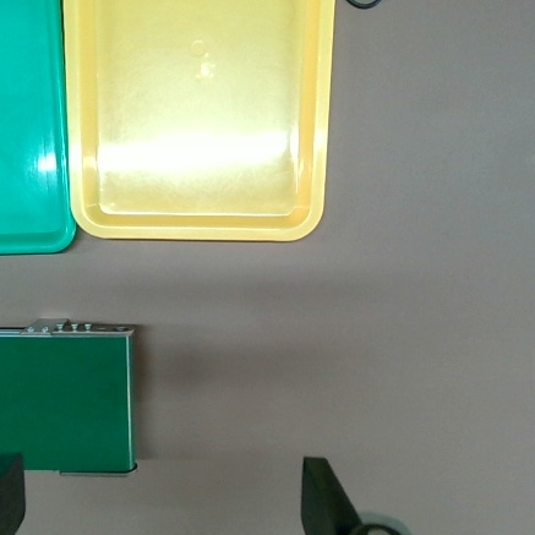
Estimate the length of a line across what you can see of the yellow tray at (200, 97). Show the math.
Physical span ≈ 26.3 cm
Edges: (69, 120), (327, 120)
Span in the image = 327 − 69 = 258 px
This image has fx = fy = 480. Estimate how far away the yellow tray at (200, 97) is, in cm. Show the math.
Depth = focal length × physical span ÷ span in the image = 480 × 26.3 ÷ 258 = 48.9 cm
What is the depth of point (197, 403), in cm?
56.4
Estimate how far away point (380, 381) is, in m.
0.553
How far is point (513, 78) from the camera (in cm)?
48.9
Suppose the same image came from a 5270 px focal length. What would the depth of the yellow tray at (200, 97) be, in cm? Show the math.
Depth = focal length × physical span ÷ span in the image = 5270 × 26.3 ÷ 258 = 537.2 cm
